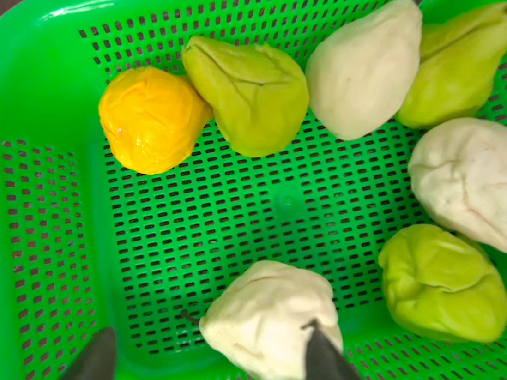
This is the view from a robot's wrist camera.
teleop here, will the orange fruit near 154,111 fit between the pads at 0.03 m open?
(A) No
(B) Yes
A
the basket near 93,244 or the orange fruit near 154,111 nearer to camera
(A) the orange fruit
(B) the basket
A
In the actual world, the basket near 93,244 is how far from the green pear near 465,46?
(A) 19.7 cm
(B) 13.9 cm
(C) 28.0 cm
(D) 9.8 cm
C
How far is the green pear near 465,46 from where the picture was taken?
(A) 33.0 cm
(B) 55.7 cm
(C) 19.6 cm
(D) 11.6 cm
C
